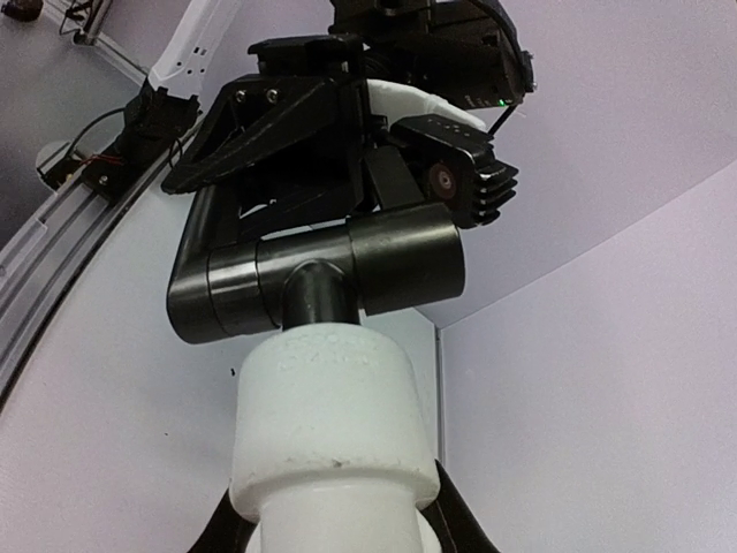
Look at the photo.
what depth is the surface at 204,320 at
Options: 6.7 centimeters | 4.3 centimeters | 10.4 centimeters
10.4 centimeters
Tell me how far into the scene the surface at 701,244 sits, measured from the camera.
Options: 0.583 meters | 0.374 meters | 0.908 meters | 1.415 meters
0.583 meters
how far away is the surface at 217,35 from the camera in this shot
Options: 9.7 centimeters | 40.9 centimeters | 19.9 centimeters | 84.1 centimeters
40.9 centimeters
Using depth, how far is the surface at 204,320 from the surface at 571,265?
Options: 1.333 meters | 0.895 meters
0.895 meters
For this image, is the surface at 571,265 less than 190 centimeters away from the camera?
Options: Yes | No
Yes
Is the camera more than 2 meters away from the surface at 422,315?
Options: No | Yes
No
